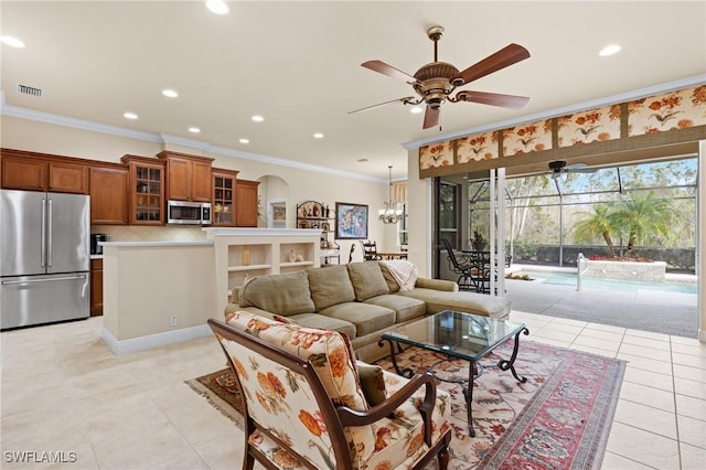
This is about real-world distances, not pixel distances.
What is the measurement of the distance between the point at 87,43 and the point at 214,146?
11.1 feet

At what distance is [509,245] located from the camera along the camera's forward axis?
442 inches

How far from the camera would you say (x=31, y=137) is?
14.9ft

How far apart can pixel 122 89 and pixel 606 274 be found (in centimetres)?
1142

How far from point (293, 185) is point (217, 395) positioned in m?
5.59

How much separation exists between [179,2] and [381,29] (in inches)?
59.3

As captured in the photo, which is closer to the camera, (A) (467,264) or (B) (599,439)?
(B) (599,439)

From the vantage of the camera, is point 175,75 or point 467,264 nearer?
point 175,75

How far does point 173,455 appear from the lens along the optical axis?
6.20 ft

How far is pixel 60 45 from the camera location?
2883mm

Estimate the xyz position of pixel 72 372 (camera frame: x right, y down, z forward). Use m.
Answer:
(-2.57, 1.26, 2.97)

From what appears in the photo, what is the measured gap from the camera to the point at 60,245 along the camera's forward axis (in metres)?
4.44

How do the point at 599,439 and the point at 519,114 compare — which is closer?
the point at 599,439

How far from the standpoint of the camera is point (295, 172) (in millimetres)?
7633

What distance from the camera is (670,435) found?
6.79 feet

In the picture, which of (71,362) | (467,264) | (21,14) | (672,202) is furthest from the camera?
(672,202)

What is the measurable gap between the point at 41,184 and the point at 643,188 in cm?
1292

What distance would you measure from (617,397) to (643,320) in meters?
3.12

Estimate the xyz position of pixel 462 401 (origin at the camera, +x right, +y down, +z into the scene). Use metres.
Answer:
(0.85, 1.28, 2.50)

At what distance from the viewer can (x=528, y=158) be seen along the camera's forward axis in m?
4.63

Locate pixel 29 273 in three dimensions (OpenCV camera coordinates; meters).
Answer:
(-4.23, 0.50, 4.23)

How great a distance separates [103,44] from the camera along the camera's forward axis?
2.85m

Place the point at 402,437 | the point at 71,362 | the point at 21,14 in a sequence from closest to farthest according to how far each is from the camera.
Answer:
the point at 402,437
the point at 21,14
the point at 71,362
